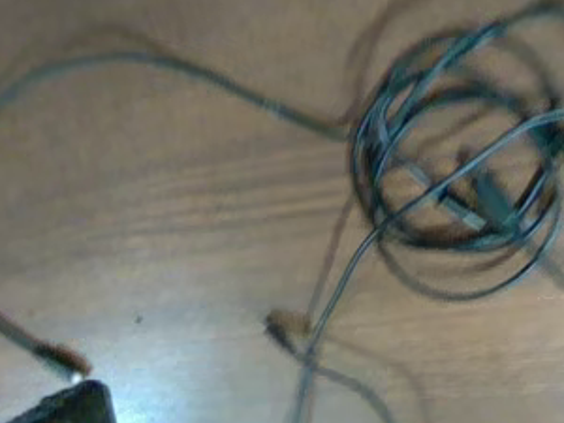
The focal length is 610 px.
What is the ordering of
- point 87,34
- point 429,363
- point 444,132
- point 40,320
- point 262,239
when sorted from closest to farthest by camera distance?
point 444,132
point 429,363
point 262,239
point 87,34
point 40,320

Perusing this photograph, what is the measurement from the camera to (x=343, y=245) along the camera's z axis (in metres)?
0.349

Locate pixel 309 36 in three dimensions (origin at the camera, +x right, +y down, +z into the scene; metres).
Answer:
(0.016, -0.096, 0.336)

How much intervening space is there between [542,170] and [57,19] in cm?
30.5

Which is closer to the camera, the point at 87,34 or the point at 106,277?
the point at 87,34

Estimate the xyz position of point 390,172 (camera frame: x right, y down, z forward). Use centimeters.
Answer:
(6.0, -2.2, 33.0)

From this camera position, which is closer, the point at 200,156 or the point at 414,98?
the point at 414,98

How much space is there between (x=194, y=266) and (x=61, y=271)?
101 mm

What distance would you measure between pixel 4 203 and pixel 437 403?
0.311 metres

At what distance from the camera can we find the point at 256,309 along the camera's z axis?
0.379 m

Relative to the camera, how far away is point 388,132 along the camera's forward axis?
0.327m

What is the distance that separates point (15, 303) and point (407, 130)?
11.74 inches

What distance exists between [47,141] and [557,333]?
0.333 meters

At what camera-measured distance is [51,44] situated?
15.93 inches

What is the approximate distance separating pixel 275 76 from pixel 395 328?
6.24 inches

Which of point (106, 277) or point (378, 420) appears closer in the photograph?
point (378, 420)

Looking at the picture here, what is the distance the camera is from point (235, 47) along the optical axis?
1.164 ft

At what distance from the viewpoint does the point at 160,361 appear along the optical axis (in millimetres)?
413

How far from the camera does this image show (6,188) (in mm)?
439

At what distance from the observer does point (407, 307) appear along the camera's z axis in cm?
34.0

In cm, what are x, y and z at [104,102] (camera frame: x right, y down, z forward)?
(-10.7, -6.8, 39.6)

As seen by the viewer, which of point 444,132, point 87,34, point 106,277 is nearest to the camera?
point 444,132

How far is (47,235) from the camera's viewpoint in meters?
0.432
